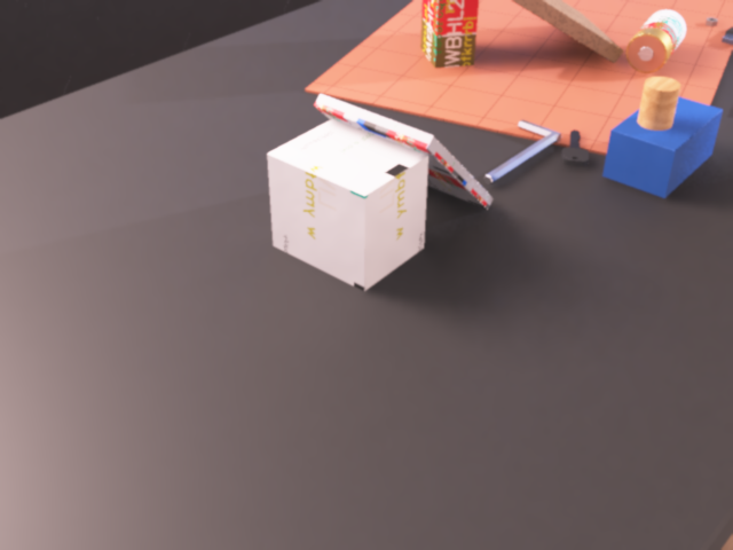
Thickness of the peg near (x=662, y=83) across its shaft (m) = 0.022 m
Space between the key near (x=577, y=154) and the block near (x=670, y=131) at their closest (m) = 0.015 m
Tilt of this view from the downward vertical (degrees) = 54 deg
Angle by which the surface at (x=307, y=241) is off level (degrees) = 90 deg
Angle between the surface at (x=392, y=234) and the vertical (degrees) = 0 deg
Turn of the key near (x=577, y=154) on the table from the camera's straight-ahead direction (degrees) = 11 deg
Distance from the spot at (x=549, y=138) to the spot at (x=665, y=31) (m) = 0.179 m
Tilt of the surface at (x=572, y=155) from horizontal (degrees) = 2 deg
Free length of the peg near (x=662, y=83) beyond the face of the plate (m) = 0.028 m
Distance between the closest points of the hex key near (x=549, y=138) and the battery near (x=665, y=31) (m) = 0.142 m
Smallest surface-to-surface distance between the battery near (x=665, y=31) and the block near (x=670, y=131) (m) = 0.106 m
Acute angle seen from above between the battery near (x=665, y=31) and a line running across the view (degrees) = 61 deg
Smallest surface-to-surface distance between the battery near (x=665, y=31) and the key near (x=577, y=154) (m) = 0.128 m
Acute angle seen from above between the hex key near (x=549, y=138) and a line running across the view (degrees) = 49 deg
